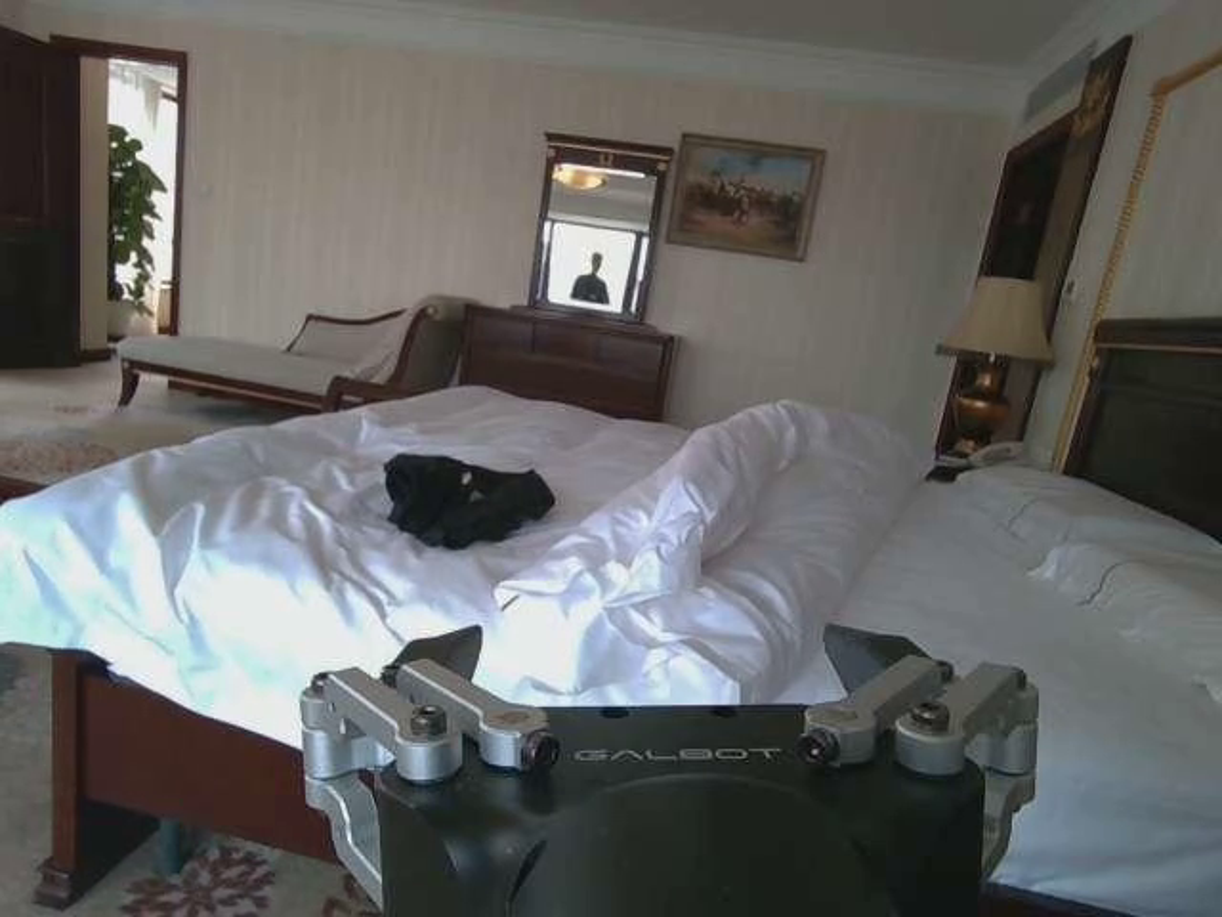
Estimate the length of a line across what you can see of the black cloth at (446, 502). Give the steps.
Actual span: about 24.3 cm
Edges: (388, 493), (539, 517)
Span in pixels = sqrt((539 - 388)^2 + (517 - 493)^2) = 153 px
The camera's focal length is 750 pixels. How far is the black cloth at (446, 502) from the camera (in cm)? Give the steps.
Depth = focal length * actual span / span in pixels = 750 * 24.3 / 153 = 119.1 cm
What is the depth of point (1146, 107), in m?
2.536
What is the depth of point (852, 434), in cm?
157.7
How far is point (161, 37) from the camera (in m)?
4.426
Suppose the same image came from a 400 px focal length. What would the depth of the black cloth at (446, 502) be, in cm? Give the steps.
Depth = focal length * actual span / span in pixels = 400 * 24.3 / 153 = 63.5 cm
